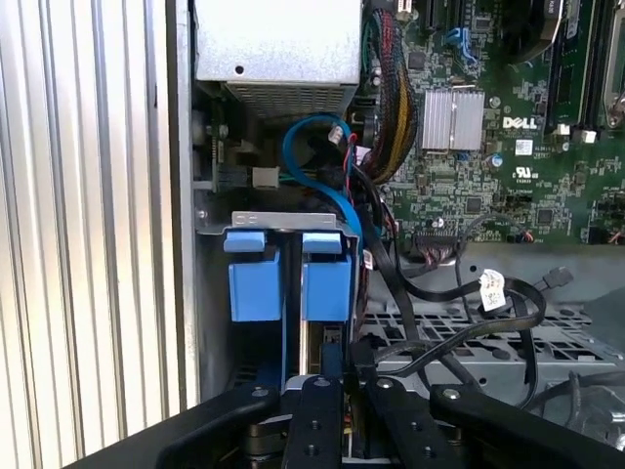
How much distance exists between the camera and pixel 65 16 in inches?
11.68

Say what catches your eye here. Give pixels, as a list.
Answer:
- blue cable (318, 184)

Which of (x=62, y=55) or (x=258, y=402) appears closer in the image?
(x=258, y=402)

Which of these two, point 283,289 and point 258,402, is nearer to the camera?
point 258,402

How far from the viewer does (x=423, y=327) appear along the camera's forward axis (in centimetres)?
28.8

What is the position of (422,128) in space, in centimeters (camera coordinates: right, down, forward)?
(8.1, -8.2, 28.5)

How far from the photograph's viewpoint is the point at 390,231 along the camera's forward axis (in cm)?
30.0

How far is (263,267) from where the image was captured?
167 millimetres

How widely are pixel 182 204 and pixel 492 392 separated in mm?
214

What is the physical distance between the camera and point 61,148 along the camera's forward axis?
311mm

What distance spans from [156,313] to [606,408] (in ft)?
1.036

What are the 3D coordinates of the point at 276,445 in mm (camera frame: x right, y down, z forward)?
(-10, 56, 104)

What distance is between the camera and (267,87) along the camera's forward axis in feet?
0.502

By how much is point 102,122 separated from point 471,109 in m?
0.287

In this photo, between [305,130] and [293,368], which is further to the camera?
[305,130]

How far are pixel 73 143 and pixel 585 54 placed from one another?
15.16 inches

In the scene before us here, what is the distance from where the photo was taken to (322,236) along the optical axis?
0.536ft

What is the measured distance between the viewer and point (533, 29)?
224 millimetres
